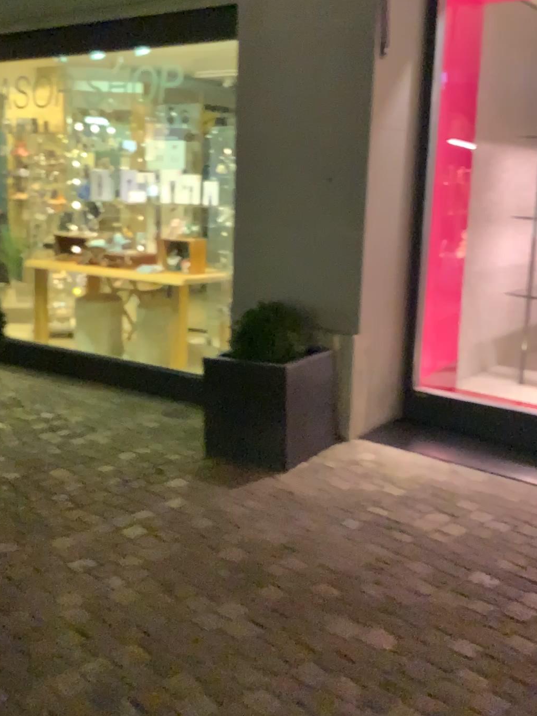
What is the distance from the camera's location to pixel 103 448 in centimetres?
432

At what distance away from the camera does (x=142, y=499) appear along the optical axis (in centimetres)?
367

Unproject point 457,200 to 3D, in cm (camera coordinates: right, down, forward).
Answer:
(110, -92, 495)

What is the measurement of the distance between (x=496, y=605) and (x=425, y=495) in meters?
0.94

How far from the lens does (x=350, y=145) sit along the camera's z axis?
4.31 metres

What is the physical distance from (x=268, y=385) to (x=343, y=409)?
61 centimetres

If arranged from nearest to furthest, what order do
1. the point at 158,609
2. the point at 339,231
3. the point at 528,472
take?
the point at 158,609
the point at 528,472
the point at 339,231

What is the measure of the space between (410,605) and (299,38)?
9.59 feet

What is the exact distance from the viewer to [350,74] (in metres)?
4.23

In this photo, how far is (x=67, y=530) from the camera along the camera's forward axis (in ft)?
10.9

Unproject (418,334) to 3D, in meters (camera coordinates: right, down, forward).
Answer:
(0.85, -0.14, 4.87)

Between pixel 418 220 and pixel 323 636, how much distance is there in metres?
2.84

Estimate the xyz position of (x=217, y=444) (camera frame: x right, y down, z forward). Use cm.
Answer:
(-25, 42, 416)

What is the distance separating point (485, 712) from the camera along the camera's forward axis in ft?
7.48

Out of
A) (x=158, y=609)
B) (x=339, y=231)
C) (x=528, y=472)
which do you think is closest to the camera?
(x=158, y=609)

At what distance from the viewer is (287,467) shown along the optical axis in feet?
13.4

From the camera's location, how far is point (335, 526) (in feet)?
11.2

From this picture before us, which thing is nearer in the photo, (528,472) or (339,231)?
(528,472)

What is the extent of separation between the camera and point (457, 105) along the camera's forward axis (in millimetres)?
4850

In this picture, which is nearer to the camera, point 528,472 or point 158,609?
point 158,609

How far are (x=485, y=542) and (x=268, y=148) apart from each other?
242 centimetres

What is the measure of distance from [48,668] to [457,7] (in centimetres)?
400
